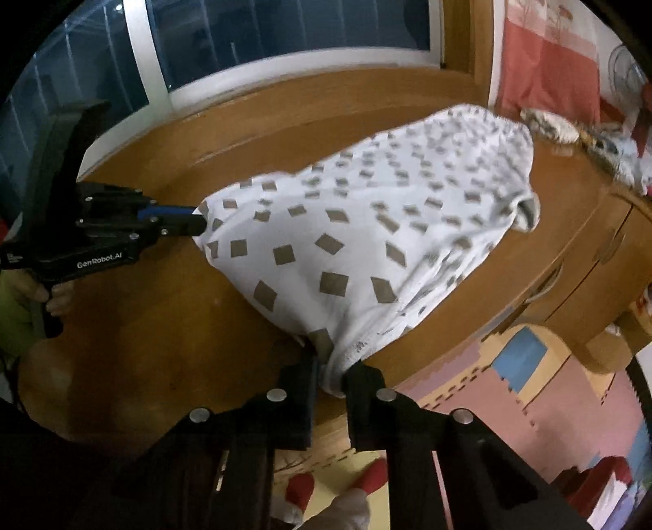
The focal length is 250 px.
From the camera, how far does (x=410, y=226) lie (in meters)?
0.169

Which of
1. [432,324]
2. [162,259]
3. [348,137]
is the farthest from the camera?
[348,137]

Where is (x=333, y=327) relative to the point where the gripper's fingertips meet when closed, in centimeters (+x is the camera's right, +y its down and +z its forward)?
(0.4, -1.0, 0.0)

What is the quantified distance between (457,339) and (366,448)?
114mm

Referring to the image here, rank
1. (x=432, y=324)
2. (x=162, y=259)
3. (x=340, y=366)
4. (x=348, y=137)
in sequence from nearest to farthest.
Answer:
(x=340, y=366), (x=432, y=324), (x=162, y=259), (x=348, y=137)

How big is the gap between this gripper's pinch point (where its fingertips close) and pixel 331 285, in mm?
33

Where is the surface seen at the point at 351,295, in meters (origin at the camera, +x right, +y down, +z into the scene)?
(0.015, 0.010, 0.133)

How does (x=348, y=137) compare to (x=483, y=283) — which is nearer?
(x=483, y=283)

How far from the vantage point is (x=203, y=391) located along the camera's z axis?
155mm

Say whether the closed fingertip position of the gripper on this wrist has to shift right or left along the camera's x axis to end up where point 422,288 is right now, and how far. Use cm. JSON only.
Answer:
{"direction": "right", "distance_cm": 5.9}

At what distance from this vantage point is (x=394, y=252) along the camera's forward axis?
0.150 m

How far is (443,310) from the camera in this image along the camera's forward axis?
0.162 metres

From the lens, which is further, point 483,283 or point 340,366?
point 483,283

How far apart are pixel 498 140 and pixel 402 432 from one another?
0.415m

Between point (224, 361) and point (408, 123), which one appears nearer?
point (224, 361)

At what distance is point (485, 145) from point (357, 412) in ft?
1.213

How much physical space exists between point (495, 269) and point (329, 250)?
0.140 metres

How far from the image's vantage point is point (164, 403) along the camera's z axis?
151 mm

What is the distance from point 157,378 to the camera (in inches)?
6.44

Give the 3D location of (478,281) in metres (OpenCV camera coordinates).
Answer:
(0.121, 0.003, 0.170)

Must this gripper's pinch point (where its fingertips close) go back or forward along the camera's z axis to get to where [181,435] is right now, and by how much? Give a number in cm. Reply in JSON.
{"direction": "back", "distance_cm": 7.1}

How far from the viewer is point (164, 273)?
228mm

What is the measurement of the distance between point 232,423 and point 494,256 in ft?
0.719

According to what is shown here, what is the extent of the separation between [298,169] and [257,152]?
99 millimetres

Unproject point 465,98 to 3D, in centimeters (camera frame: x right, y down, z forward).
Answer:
(36.2, -45.9, 44.4)

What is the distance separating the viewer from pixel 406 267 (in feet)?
0.478

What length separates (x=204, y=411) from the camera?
7.0 cm
